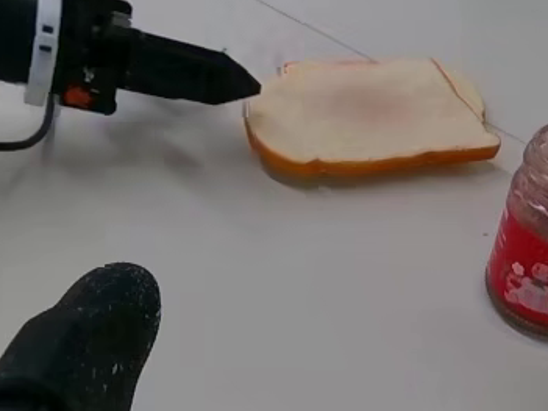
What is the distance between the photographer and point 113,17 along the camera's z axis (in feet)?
1.096

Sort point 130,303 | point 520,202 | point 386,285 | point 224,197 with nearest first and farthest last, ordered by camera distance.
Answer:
1. point 130,303
2. point 520,202
3. point 386,285
4. point 224,197

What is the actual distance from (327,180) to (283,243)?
6.0cm

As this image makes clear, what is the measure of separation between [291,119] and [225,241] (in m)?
0.108

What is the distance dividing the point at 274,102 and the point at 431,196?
0.399ft

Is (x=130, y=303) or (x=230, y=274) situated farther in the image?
(x=230, y=274)

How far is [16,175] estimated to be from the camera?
35.6 centimetres

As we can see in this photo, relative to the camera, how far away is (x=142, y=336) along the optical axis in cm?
9.3

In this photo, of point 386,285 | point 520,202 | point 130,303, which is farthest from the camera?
point 386,285

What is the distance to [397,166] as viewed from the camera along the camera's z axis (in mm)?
352

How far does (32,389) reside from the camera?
2.56 inches

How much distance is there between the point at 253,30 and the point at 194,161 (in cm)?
19.4

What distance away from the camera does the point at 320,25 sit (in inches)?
20.69

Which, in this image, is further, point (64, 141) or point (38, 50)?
point (64, 141)

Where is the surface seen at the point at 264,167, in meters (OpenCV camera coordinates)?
(-0.005, -0.022, 0.365)

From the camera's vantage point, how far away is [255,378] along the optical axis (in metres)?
0.248

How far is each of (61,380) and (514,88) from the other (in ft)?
1.424

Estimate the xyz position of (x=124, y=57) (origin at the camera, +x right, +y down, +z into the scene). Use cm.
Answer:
(-8.0, -7.9, 33.7)

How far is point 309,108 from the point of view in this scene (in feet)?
1.306

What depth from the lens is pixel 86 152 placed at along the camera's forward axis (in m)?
0.375

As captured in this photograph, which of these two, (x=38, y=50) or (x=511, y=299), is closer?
(x=511, y=299)

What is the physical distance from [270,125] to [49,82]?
12.6cm

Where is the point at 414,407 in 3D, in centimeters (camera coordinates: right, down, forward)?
(5.6, 8.0, 23.6)
